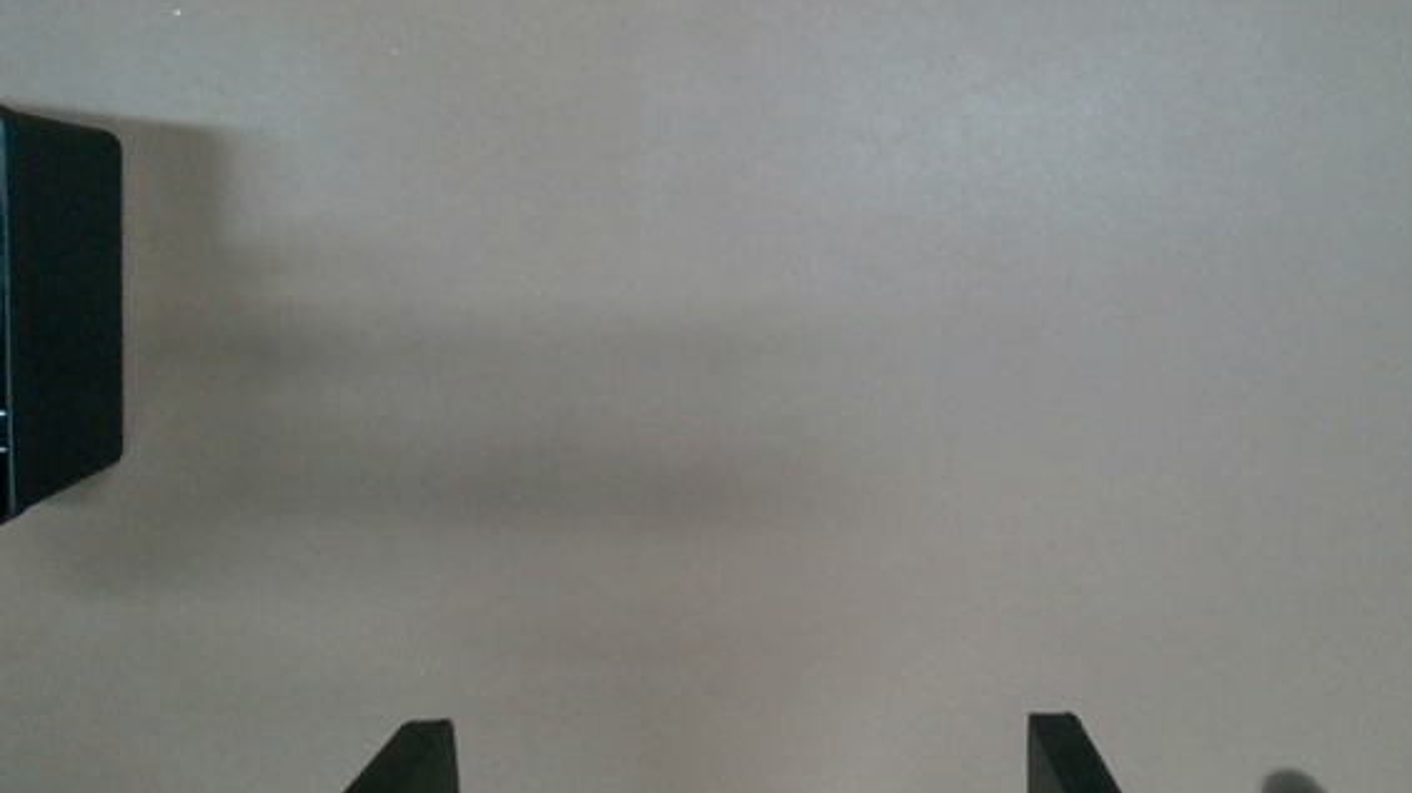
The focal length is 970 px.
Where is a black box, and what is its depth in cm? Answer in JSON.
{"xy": [58, 168], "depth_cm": 53.9}
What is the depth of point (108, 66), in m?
0.602
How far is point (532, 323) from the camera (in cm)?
62.6
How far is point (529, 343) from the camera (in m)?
0.629
